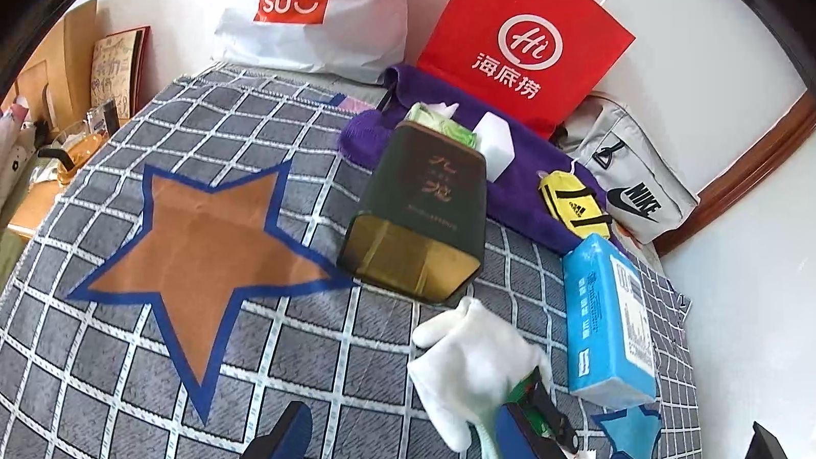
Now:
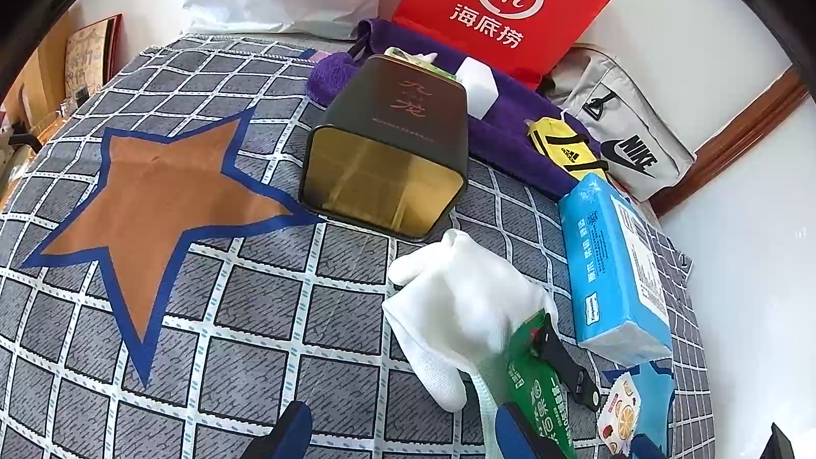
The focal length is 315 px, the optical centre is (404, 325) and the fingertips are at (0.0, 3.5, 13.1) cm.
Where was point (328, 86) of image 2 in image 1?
[360, 143]
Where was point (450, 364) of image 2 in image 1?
[459, 415]
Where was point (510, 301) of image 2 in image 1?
[511, 363]
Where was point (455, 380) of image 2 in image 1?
[462, 426]
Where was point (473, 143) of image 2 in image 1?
[489, 208]
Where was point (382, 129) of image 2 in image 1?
[415, 217]
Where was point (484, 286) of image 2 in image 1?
[490, 351]
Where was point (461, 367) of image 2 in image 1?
[467, 418]
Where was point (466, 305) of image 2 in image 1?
[475, 367]
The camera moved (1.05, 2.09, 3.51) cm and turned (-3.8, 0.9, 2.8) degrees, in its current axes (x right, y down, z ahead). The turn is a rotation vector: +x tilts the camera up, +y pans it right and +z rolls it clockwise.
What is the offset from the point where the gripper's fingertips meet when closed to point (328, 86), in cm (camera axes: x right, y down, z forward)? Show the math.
Match in image 1: (360, 143)
Lens distortion: too large to triangulate
Estimated depth ≈ 19.0 cm
Right of the camera ≈ -6.0 cm
Down from the camera ≈ -18.9 cm
From the fingertips = (right, down, depth) − fingertips = (-6.0, -18.9, 19.0) − (0.0, 3.5, 13.1) = (-6.0, -22.4, 5.9) cm
Between the fingers? no
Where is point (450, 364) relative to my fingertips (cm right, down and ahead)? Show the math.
Match in image 1: (459, 415)
Lens distortion: too large to triangulate
Estimated depth ≈ 13.9 cm
Right of the camera = (x − centre x) × depth ÷ focal length = (450 − 404) × 13.9 ÷ 315 = 2.0 cm
Down from the camera = (y − centre y) × depth ÷ focal length = (364 − 325) × 13.9 ÷ 315 = 1.7 cm
From the fingertips = (right, down, depth) − fingertips = (2.0, 1.7, 13.9) − (0.0, 3.5, 13.1) = (2.0, -1.8, 0.8) cm
Between the fingers? maybe
